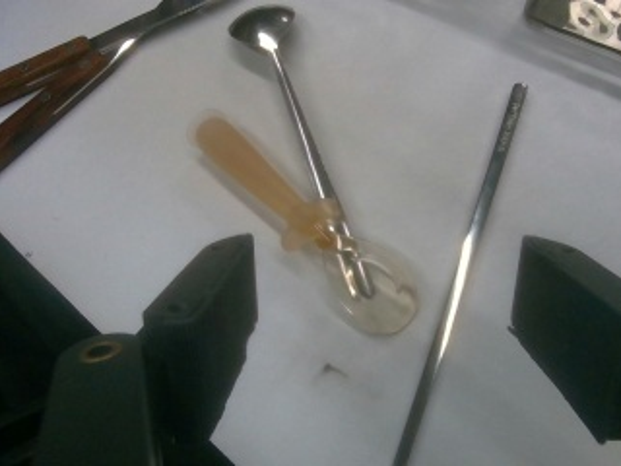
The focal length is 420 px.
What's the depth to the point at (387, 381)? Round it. The depth is 15 centimetres.
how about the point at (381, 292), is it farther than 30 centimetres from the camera No.
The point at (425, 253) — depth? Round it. The depth is 17 centimetres.
